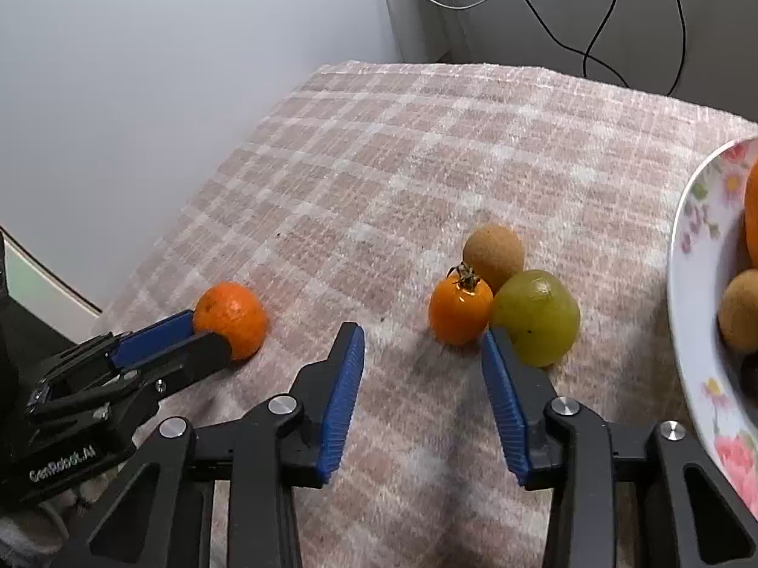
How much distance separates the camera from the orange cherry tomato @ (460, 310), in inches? Roughly 5.1 inches.
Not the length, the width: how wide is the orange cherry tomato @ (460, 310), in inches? Around 0.9 inches, I'd say.
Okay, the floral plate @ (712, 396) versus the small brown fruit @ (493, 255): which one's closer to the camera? the floral plate
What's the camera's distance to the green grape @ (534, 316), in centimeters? The camera is 11.7 centimeters from the green grape @ (534, 316).
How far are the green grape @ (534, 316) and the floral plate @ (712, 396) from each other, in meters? 0.067 meters
